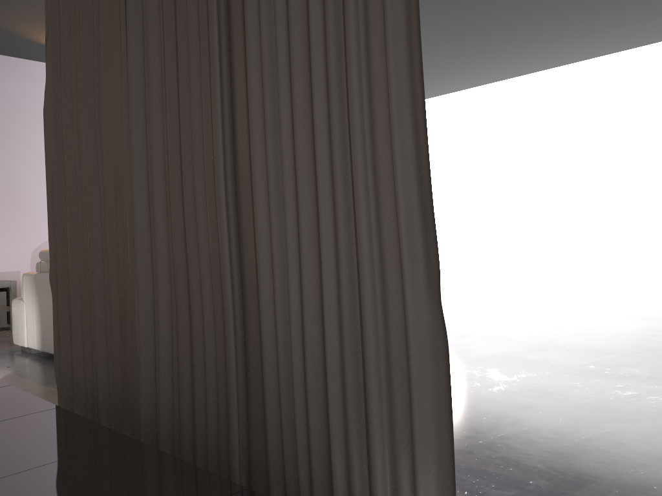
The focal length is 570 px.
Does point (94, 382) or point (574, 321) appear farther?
point (574, 321)

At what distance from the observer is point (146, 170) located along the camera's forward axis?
188 cm

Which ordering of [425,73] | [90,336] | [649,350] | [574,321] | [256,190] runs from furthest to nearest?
[425,73]
[574,321]
[649,350]
[90,336]
[256,190]

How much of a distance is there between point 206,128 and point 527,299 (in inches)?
233

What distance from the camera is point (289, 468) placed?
1384 mm

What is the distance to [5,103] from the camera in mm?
6239

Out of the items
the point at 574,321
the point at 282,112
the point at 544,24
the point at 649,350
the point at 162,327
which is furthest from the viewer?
the point at 544,24

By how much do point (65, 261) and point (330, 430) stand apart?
1530 mm

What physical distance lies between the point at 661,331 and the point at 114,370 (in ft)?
13.3

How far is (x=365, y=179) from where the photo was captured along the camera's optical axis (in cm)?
118

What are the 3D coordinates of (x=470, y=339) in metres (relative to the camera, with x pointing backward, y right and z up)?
(-4.42, 1.07, -0.92)

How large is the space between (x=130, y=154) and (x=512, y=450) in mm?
1749

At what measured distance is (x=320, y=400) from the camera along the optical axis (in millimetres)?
1293

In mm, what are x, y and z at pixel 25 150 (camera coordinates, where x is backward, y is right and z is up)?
(-6357, -3391, 766)

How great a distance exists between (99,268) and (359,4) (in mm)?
1410

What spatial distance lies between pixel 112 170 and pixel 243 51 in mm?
794

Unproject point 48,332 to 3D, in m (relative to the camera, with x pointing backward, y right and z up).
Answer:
(-4.31, -2.13, -0.85)

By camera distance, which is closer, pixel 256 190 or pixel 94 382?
pixel 256 190

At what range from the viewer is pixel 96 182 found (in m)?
2.10

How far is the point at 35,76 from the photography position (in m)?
6.47

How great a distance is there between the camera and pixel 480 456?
211 centimetres

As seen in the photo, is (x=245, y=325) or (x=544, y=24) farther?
(x=544, y=24)

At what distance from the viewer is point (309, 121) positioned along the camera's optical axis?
51.8 inches
